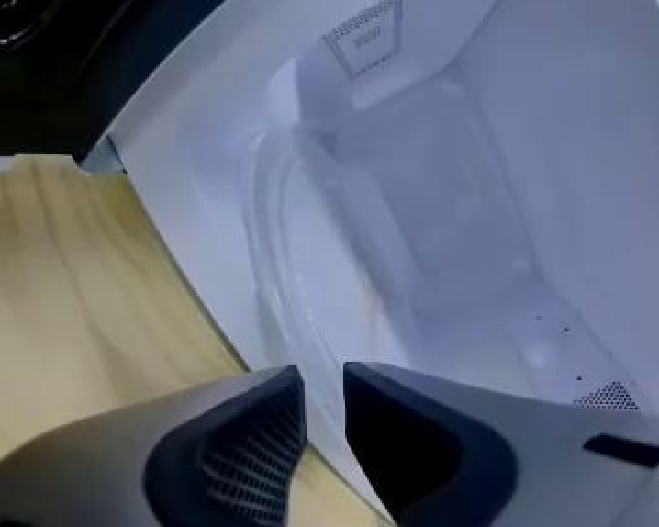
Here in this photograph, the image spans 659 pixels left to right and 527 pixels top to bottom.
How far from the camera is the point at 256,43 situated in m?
0.07

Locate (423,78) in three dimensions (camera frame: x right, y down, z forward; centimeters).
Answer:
(10.7, -20.6, 26.2)

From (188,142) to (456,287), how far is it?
34.5 centimetres

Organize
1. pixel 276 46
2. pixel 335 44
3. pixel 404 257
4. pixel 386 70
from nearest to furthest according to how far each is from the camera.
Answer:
pixel 276 46 < pixel 335 44 < pixel 386 70 < pixel 404 257

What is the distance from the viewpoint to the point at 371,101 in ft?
0.92

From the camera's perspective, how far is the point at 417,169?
31.1 cm

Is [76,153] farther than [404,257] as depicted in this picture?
No

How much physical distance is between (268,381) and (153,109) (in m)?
0.10

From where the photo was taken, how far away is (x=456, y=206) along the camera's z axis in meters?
0.32

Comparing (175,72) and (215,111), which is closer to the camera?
(175,72)

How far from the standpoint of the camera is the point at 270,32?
7.2 cm

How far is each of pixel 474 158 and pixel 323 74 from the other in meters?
0.21

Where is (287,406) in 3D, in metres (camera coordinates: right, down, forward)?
(-0.015, 0.051, 0.094)

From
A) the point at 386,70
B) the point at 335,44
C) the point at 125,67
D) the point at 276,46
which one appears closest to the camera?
the point at 125,67

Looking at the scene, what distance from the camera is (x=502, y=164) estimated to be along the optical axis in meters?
0.28

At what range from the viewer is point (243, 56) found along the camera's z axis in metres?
0.08

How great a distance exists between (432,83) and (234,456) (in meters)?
0.35

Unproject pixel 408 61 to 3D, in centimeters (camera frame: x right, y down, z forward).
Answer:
(8.0, -19.9, 22.8)

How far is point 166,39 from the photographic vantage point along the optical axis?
56mm

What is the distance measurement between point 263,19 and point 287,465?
158 millimetres

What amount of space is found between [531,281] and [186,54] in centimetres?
39.5

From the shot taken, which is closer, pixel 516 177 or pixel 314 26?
pixel 314 26

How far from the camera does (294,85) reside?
5.76 inches
